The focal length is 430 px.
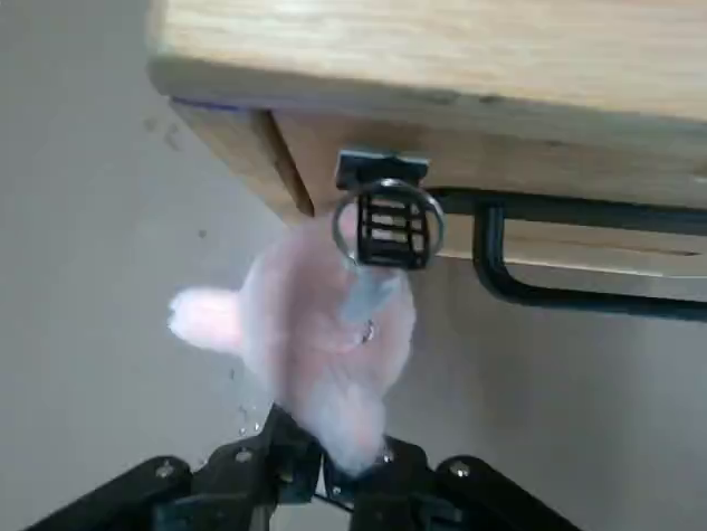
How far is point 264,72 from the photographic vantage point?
61mm

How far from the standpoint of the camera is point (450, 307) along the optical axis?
1.277ft

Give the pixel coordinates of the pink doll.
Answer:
[321, 343]

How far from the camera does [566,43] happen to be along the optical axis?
0.204ft

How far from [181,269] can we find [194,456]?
0.165 m

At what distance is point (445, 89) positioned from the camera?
0.203 feet

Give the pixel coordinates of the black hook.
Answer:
[387,221]

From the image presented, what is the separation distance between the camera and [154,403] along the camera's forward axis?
379 mm

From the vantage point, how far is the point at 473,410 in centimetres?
38.6

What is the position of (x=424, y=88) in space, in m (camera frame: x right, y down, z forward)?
(0.010, -0.025, 0.062)

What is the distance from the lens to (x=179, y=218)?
386 mm

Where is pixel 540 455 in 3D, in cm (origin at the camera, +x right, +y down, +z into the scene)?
(16.9, 17.3, 38.6)

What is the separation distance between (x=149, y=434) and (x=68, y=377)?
87 millimetres

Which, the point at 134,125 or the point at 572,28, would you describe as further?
the point at 134,125

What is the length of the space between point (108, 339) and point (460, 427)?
0.323m

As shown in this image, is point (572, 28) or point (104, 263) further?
point (104, 263)

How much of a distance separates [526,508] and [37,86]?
1.593 feet

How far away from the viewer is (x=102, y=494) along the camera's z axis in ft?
0.279

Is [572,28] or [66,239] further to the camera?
[66,239]
